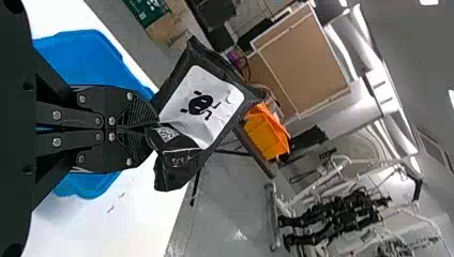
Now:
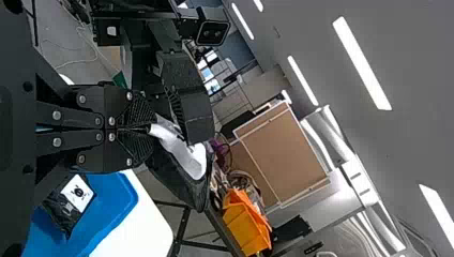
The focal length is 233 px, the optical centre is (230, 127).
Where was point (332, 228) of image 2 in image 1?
[348, 136]
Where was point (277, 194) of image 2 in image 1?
[296, 105]
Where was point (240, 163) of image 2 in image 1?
[258, 76]
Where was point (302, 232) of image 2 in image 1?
[318, 140]
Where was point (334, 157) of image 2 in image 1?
[358, 66]
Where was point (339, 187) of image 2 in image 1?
[360, 97]
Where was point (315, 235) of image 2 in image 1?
[330, 142]
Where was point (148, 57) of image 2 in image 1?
out of view
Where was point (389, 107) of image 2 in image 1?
[435, 2]
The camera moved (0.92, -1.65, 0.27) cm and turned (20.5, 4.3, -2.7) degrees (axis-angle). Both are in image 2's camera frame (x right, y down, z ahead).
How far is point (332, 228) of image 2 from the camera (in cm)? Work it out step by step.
Same point in image 1: (348, 136)
Lens distortion: small
With the camera's turn undone = (348, 136) rotated by (-20.5, -4.3, 2.7) degrees = (333, 228)
Parallax in x = 333 - 332 = 1 px, too small to triangulate
Depth by eye: about 432.5 cm
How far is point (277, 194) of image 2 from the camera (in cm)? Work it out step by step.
Same point in image 1: (296, 105)
Lens distortion: small
With the camera's turn undone = (296, 105) rotated by (-20.5, -4.3, 2.7) degrees = (278, 192)
Parallax in y = 192 - 194 = -2 px, too small to triangulate
Depth by eye: about 346.5 cm
